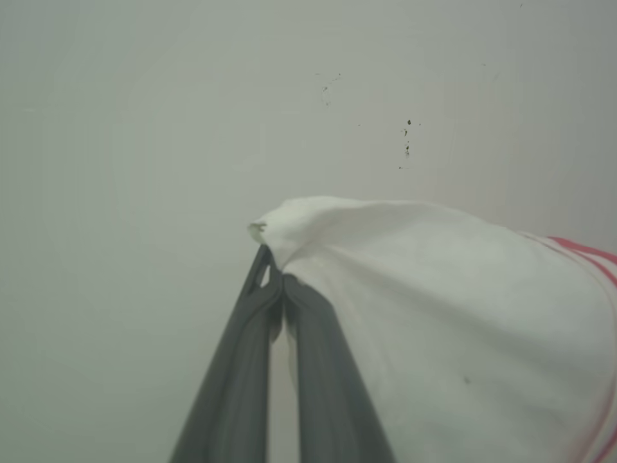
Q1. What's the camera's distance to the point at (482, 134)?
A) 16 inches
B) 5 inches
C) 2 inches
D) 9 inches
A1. A)

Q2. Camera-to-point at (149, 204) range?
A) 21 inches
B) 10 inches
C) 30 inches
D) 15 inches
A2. D)

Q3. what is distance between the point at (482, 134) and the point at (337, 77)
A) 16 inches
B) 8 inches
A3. B)

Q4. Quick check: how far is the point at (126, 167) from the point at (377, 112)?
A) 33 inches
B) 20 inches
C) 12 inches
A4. C)

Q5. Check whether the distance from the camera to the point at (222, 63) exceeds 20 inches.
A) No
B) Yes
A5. A)

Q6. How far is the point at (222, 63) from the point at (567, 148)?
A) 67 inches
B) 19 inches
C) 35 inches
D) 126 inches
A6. B)

